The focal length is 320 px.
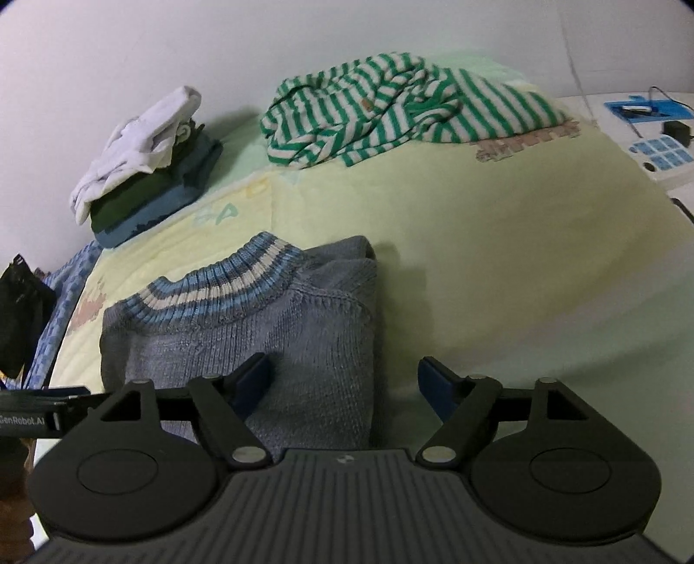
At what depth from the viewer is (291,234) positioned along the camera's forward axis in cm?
28.8

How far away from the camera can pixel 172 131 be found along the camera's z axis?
36.0 cm

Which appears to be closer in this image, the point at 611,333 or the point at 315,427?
the point at 315,427

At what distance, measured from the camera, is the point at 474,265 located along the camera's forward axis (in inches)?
7.79

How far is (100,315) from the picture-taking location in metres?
0.344

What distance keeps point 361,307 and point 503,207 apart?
5.97 inches

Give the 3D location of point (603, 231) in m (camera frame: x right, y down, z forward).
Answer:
(0.179, -0.034, 0.170)

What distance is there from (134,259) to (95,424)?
0.430m

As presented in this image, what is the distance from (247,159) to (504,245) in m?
0.385

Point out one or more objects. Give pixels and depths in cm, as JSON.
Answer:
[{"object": "green-and-white striped garment", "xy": [390, 108], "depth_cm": 33.5}]

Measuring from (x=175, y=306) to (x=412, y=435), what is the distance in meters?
0.151

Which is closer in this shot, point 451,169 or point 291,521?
point 291,521

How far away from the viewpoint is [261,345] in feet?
0.458

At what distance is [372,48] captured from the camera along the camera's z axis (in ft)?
1.503

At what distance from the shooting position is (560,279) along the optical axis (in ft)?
0.547

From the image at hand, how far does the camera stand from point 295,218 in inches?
11.82

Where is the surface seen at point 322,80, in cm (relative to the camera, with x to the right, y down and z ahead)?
(-3.7, -30.2, 42.0)

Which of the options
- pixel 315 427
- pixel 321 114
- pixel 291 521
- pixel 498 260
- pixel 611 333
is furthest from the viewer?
pixel 321 114
